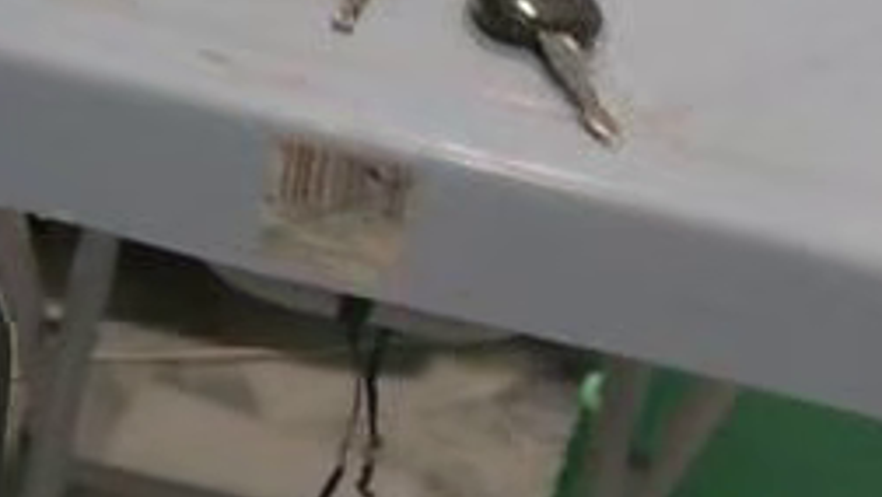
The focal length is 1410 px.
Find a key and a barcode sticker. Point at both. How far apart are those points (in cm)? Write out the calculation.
Key: at (530, 5), depth ≈ 36.2 cm
Barcode sticker: at (334, 215), depth ≈ 31.4 cm
Difference across the image ≈ 7.4 cm
Depth difference = 36.2 − 31.4 = 4.8 cm
Distance = √(difference across the image² + depth difference²) = √(7.4² + 4.8²) = 8.8 cm
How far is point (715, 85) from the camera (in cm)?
36.2
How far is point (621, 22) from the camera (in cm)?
38.4
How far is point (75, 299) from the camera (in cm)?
82.1
